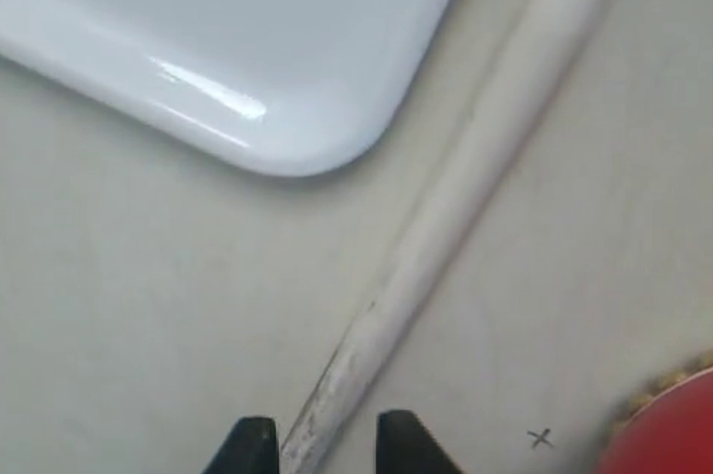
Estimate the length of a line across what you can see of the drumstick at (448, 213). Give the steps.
Actual size ≈ 1.4 cm
Edges: (422, 198), (470, 226)
Apparent size = sqrt((470 - 422)^2 + (226 - 198)^2) = 56 px
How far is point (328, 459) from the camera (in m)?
0.261
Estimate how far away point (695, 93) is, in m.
0.156
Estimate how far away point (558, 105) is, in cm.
16.6
